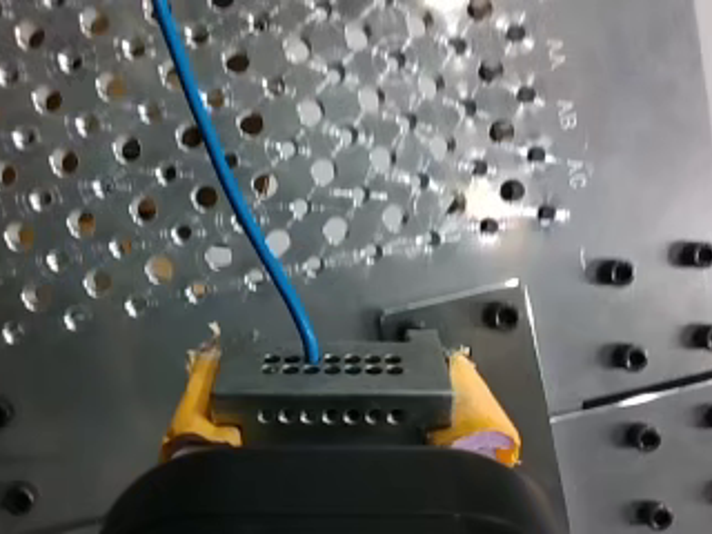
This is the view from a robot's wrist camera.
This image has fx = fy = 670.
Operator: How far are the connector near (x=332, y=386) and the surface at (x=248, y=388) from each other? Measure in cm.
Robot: ~1.4 centimeters
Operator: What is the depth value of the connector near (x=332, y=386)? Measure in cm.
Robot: ~11.3 centimeters
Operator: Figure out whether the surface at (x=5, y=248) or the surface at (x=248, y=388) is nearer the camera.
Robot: The surface at (x=248, y=388)
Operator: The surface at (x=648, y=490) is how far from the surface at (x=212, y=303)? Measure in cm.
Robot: ~16.9 centimeters
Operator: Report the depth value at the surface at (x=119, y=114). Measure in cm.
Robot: ~21.0 centimeters
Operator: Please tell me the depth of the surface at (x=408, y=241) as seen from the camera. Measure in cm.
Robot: ~22.6 centimeters
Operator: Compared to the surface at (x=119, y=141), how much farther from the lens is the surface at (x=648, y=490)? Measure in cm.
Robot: ~3.3 centimeters
